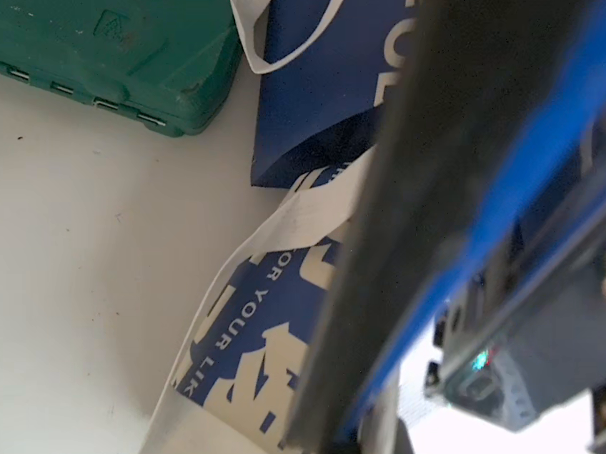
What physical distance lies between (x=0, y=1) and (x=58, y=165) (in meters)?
0.093

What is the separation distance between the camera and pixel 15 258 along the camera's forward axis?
1.028 feet

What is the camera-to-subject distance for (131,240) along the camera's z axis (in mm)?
326

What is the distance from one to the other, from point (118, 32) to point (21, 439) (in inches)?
8.68

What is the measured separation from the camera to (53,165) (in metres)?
0.324

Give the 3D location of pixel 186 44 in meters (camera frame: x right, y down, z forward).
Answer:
(-0.069, -0.104, 0.293)

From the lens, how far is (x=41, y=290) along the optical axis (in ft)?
1.029

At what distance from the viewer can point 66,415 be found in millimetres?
307

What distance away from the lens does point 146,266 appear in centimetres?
32.6

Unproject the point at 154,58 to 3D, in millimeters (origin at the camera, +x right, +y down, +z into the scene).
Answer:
(-85, -94, 288)

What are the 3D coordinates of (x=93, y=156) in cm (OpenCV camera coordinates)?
(-13.3, -4.5, 32.9)

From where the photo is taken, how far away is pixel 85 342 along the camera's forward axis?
1.030ft

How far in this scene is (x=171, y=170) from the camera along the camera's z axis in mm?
336

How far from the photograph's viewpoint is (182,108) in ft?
0.965
